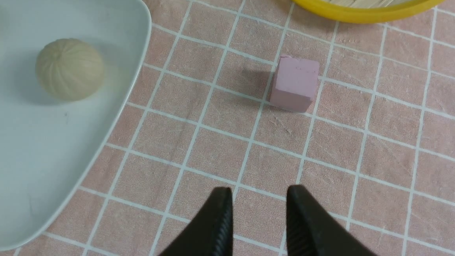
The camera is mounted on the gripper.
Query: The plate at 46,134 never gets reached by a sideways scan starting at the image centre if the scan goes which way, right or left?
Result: right
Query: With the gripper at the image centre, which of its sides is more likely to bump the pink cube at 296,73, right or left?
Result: right
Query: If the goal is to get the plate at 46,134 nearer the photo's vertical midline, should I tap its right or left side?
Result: left
